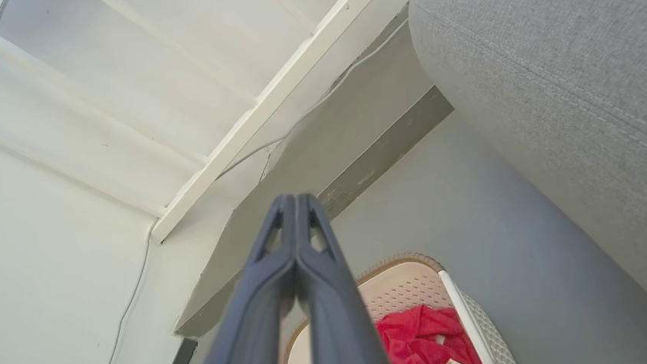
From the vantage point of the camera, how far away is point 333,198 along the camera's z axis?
2.601 feet

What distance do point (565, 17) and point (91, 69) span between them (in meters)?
0.980

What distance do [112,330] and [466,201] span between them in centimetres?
84.8

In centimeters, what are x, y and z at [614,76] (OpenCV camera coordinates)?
(14.1, -5.1, 19.0)

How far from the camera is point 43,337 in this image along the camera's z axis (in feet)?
2.511

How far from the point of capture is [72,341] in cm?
80.3

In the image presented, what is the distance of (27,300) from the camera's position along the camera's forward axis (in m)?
0.747

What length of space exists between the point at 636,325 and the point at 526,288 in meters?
0.110

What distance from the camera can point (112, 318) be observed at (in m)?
0.860

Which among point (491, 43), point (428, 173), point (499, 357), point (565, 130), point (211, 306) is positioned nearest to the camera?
point (565, 130)

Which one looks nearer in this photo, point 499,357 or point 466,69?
point 466,69

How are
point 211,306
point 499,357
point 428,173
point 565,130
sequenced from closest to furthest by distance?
1. point 565,130
2. point 499,357
3. point 428,173
4. point 211,306

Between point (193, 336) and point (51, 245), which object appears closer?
point (51, 245)

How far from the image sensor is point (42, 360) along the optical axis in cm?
76.0

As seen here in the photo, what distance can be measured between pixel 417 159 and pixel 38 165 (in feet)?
2.706

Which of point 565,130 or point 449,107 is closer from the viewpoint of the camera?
point 565,130

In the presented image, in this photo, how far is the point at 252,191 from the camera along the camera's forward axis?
41.13 inches

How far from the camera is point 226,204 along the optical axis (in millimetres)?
1068

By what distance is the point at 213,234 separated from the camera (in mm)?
1043

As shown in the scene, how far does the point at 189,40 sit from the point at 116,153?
34.1 cm

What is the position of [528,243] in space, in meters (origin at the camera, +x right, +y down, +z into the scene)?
(0.263, 0.079, 0.505)

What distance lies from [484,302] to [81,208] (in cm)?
85.0

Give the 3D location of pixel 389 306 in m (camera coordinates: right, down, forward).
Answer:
(0.091, 0.170, 0.524)
